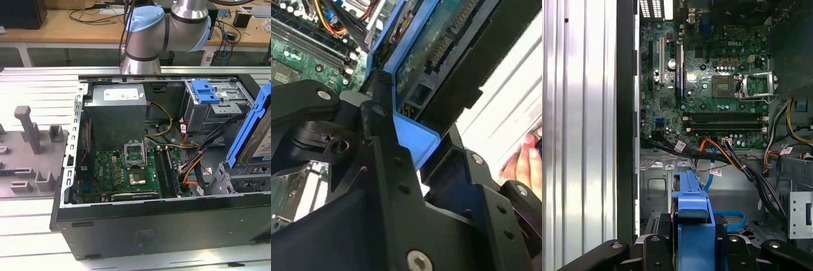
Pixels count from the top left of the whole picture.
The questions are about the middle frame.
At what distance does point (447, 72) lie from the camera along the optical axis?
114mm

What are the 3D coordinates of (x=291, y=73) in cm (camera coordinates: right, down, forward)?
(-15.4, -8.3, 42.7)

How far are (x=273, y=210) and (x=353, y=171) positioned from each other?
0.364m

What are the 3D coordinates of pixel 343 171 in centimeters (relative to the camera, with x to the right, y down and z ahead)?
(-2.2, 1.2, 11.2)

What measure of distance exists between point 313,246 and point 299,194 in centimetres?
42.9

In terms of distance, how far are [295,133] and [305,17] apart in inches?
12.20

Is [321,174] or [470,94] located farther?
[321,174]

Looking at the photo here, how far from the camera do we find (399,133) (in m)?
0.124

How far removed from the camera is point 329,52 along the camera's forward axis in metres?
0.407

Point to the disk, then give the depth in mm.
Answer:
(455, 34), 108 mm

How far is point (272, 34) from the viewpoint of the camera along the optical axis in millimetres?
394

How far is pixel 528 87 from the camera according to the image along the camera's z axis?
478mm

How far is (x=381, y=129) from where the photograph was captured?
0.106 m

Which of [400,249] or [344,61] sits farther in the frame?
[344,61]

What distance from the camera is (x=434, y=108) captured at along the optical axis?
0.123 meters

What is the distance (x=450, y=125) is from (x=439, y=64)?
0.025m

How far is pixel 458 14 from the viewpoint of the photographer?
0.347 ft

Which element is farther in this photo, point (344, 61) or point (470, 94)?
point (344, 61)
